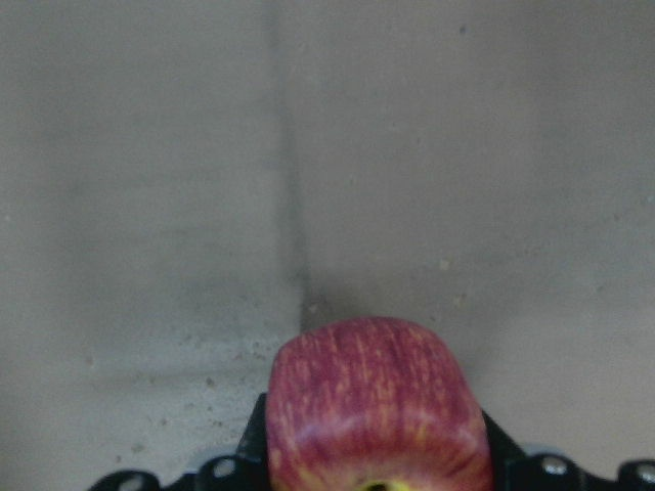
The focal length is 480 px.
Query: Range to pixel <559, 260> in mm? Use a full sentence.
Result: The estimated depth of pixel <559, 260> from the camera is 165 millimeters.
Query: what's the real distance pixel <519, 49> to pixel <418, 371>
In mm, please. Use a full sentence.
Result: The vector from pixel <519, 49> to pixel <418, 371> has a length of 108 millimeters.
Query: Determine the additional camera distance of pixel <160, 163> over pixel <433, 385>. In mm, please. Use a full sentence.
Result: Compared with pixel <433, 385>, pixel <160, 163> is farther from the lens by 45 millimeters.
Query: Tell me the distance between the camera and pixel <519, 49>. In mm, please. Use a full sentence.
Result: The distance between the camera and pixel <519, 49> comes out to 153 millimeters.
